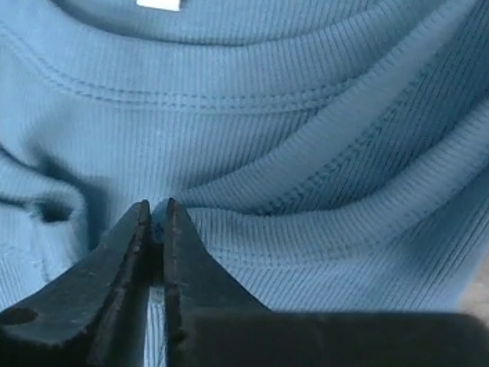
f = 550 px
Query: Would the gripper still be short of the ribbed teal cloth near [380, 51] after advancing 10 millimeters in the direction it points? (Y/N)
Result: Y.
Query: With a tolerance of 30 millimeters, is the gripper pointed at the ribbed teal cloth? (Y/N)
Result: N.
